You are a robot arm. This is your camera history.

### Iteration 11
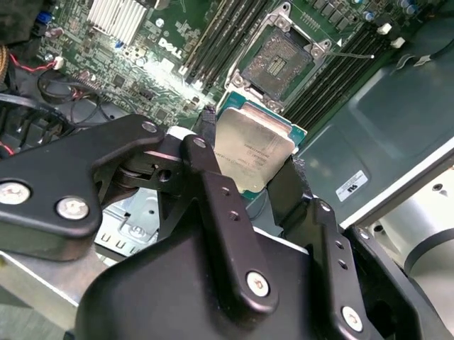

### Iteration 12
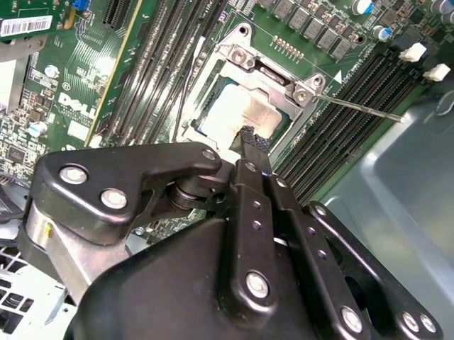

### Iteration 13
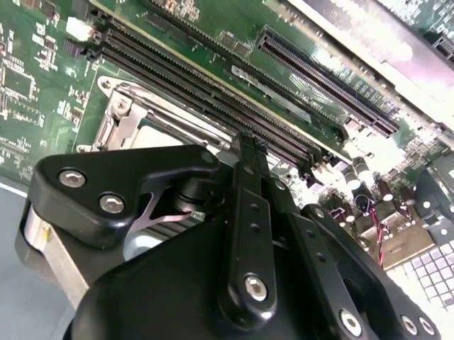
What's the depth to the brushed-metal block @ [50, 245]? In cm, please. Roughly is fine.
7 cm
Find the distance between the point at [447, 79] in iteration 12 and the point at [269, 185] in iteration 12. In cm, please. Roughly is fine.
14 cm
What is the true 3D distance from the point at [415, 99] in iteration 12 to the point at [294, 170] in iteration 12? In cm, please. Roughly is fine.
9 cm
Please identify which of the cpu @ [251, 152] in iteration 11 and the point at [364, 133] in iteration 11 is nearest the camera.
the cpu @ [251, 152] in iteration 11
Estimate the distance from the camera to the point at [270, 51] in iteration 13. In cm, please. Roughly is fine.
13 cm
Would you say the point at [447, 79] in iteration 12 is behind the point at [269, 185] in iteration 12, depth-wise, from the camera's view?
yes
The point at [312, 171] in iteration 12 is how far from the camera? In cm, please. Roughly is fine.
21 cm
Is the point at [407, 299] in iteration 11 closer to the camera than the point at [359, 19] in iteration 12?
yes
